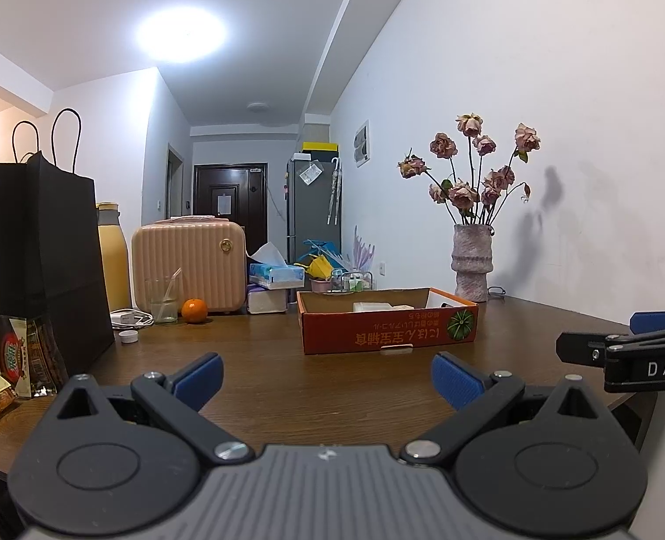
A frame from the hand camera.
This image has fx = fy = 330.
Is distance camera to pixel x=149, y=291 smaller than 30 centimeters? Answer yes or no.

no

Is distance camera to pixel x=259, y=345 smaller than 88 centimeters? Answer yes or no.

yes

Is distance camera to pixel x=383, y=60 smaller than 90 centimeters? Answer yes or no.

no

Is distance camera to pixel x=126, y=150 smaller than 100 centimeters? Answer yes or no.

no

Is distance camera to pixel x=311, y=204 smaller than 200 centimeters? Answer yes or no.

no

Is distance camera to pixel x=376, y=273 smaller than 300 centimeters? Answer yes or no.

yes

